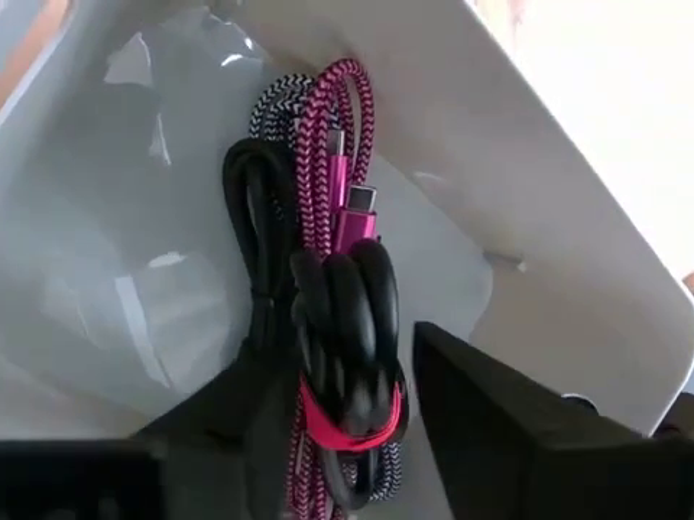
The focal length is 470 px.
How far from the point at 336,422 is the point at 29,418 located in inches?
4.47

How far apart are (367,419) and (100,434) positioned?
11.2 cm

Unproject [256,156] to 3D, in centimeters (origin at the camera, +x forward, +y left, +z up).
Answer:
(13.6, 2.7, 3.0)

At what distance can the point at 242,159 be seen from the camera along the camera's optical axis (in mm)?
140

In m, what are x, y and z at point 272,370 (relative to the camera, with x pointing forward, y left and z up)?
(0.078, 0.013, -0.019)

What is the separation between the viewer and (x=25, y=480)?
0.03 metres

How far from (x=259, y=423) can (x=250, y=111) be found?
11.6 cm

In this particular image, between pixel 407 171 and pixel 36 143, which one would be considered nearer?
pixel 36 143

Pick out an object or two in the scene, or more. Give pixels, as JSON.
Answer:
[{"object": "pink cable", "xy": [343, 159]}, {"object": "black cable", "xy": [349, 311]}, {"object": "USB-C cables", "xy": [327, 289]}, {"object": "white bin", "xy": [567, 217]}, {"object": "speckled black-and-white cable", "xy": [272, 104]}]

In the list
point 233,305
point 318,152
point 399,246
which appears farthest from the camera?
point 399,246

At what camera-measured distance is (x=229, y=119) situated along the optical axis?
5.93 inches

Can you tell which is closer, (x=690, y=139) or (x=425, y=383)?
(x=425, y=383)

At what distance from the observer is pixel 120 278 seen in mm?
149

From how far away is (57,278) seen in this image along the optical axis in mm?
141

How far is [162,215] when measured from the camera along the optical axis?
0.492ft

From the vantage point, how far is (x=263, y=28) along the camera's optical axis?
14.8cm

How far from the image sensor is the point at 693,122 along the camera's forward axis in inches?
9.70

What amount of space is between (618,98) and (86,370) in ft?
0.82
